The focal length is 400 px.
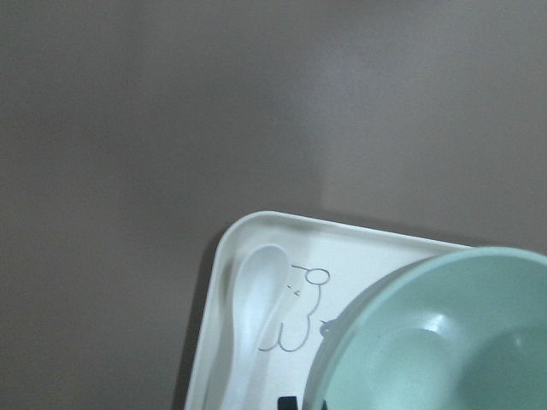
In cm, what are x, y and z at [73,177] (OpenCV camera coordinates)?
(-12.2, -1.8, 24.3)

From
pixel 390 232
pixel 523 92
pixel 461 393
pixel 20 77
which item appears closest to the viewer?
pixel 461 393

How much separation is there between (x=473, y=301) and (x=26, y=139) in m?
0.261

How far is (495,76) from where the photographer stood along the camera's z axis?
0.342 metres

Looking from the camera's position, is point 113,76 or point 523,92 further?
point 523,92

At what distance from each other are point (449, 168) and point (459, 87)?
0.225 ft

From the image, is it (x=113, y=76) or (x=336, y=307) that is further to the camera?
(x=336, y=307)

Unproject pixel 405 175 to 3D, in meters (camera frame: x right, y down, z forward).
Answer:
(0.105, -0.025, 0.317)

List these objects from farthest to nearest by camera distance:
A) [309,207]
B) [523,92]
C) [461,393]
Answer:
[523,92] > [309,207] > [461,393]

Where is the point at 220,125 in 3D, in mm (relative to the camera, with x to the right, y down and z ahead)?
(-36, -56, 270)

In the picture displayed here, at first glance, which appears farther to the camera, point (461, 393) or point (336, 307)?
point (336, 307)

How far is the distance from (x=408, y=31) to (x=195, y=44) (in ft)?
0.557

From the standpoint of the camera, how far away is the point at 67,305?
24.3 cm

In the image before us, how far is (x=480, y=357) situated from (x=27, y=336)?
0.252m

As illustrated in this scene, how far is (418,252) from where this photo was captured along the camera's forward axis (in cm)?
31.9

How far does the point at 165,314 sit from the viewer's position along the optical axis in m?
0.261

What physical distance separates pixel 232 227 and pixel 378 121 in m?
0.142

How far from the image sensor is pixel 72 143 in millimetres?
242

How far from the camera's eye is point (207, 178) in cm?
26.8

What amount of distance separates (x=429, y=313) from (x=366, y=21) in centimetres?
22.2

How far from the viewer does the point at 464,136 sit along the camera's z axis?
1.095 feet

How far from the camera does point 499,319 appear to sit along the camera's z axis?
0.191 metres

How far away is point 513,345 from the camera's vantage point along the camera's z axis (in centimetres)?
19.0
